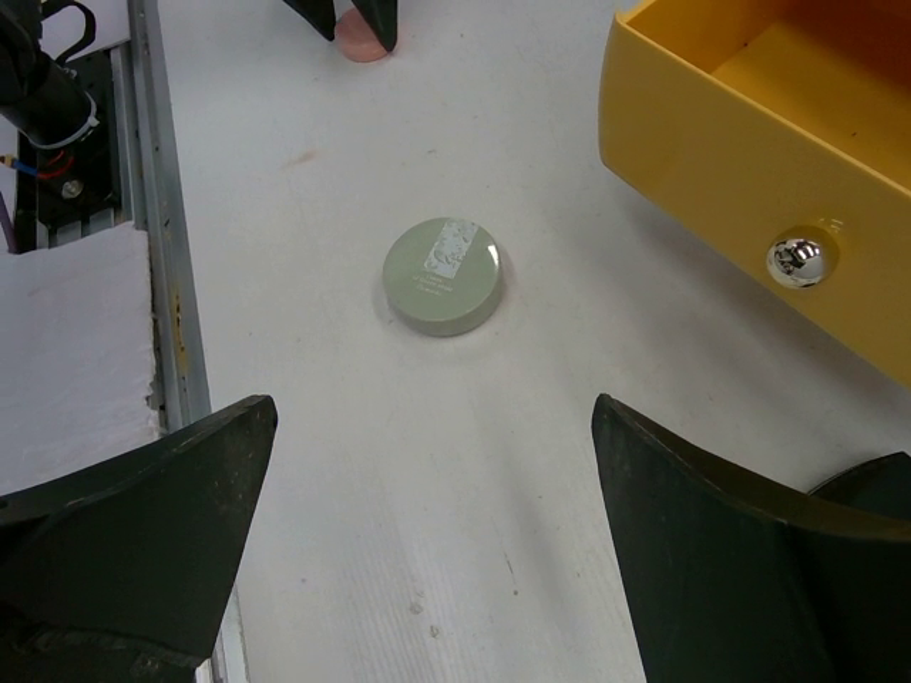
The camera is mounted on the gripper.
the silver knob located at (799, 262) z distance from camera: 0.198 m.
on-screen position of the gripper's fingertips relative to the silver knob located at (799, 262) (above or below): Below.
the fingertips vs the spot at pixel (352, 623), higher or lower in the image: Higher.
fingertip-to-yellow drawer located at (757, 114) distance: 0.151 m.
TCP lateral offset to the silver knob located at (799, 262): Right: 0.129 m.
